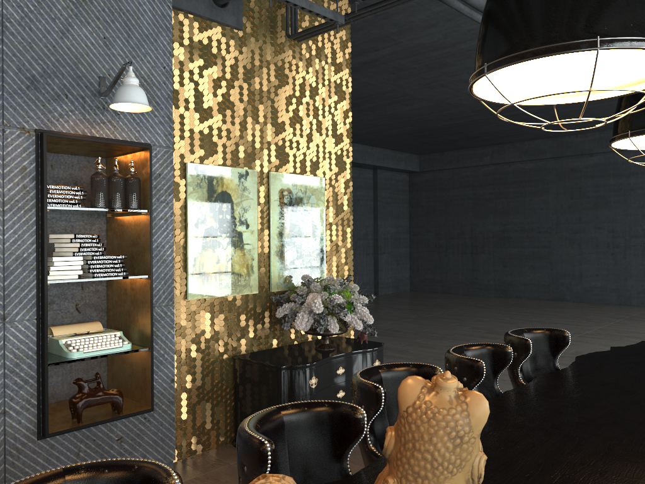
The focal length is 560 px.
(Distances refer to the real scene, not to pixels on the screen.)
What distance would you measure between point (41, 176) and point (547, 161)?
1414 cm

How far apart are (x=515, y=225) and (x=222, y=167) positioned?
499 inches

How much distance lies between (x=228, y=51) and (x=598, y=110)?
9.60 meters

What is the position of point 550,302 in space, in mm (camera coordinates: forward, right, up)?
(14542, 5945, -1730)

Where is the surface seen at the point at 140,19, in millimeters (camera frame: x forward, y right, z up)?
(3831, -1246, 1484)

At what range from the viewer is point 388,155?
16.4 metres

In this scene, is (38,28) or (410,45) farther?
(410,45)

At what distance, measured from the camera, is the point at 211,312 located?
179 inches

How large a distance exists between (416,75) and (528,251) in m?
8.20

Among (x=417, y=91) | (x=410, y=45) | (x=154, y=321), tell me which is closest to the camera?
(x=154, y=321)

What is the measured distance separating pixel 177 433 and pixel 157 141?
222 centimetres

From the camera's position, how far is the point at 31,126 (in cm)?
331

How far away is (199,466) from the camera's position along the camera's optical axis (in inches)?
165

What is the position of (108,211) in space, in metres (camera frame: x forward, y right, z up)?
(3.63, -1.39, 0.16)

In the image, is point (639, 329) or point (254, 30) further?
point (639, 329)

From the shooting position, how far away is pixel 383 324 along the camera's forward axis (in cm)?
1113

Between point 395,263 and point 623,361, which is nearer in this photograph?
point 623,361

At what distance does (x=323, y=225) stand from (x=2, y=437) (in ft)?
10.5

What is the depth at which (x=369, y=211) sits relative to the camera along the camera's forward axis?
55.4 feet

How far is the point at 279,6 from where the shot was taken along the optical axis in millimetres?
5129

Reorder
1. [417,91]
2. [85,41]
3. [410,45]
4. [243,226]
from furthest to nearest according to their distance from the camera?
1. [417,91]
2. [410,45]
3. [243,226]
4. [85,41]

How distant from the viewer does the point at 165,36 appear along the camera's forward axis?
13.0 feet

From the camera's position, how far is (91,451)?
3.55 meters
